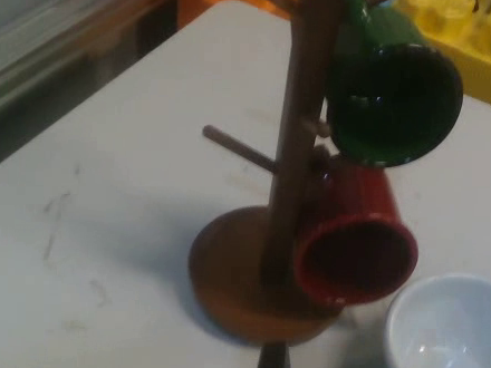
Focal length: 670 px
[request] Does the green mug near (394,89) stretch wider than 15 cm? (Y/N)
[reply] N
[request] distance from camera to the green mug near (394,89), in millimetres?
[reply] approx. 498 mm
